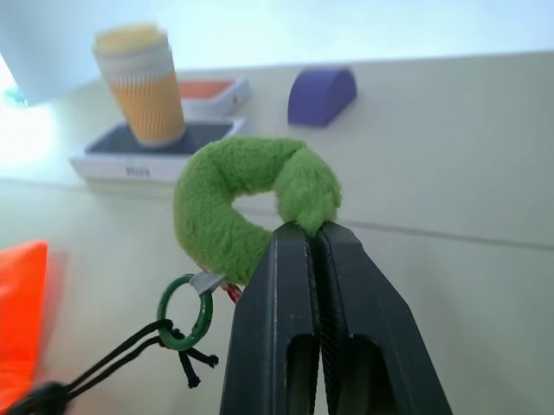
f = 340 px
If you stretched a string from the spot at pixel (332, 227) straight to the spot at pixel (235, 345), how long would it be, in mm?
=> Roughly 42 millimetres.
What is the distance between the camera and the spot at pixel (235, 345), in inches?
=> About 2.4 inches.
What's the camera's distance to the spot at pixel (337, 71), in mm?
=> I'd say 416 millimetres.
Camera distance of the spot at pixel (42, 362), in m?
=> Approximately 0.206 metres.
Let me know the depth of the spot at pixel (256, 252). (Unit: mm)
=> 100 millimetres or so.
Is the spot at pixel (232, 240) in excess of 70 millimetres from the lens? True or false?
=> True
